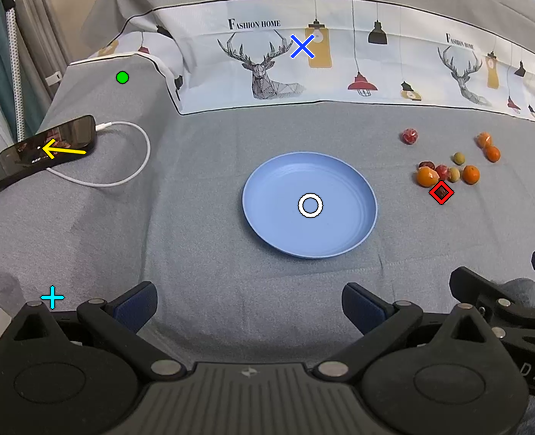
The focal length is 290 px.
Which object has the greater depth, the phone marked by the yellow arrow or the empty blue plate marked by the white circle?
The empty blue plate is more distant.
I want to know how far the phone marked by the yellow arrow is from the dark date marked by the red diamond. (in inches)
Estimated: 24.0 inches.
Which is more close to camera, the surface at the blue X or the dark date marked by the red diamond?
The dark date marked by the red diamond is nearer the lens.
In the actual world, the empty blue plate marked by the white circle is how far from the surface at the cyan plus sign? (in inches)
Somewhere around 14.2 inches.
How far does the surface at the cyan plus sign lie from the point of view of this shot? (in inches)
Roughly 7.9 inches.
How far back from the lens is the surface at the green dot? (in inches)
The camera is 15.6 inches from the surface at the green dot.
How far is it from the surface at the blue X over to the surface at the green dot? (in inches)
It's about 17.4 inches.
